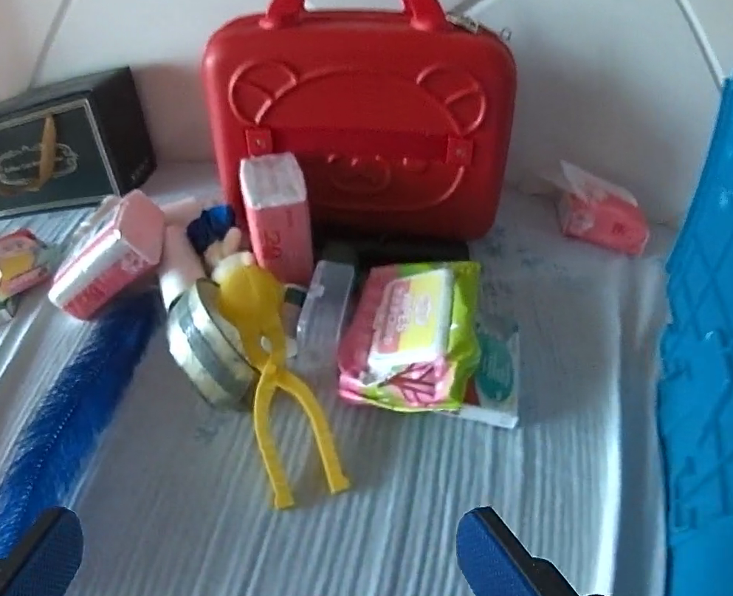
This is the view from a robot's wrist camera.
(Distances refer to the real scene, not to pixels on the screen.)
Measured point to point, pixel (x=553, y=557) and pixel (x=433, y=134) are 13.9 inches apart.
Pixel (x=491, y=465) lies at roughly 12.4 inches from the camera.
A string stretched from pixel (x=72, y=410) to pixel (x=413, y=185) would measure 14.3 inches.
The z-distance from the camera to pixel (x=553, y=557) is 10.4 inches.
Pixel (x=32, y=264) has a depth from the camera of 16.1 inches.
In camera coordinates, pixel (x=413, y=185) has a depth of 17.0 inches.
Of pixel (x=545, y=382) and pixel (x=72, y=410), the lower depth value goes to pixel (x=72, y=410).
